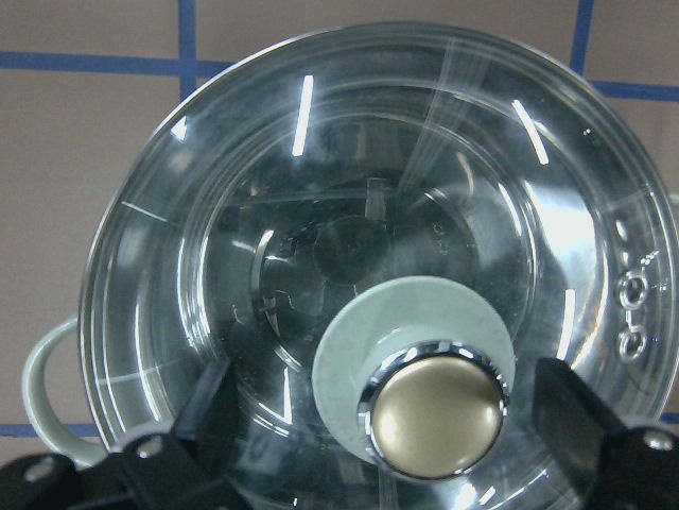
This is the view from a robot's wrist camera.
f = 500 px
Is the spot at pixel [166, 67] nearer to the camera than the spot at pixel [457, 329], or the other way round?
spot at pixel [457, 329]
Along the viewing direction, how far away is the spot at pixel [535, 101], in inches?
7.2
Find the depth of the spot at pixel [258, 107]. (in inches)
7.1
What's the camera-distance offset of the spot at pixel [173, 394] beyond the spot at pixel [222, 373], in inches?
3.2
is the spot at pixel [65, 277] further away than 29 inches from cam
No.
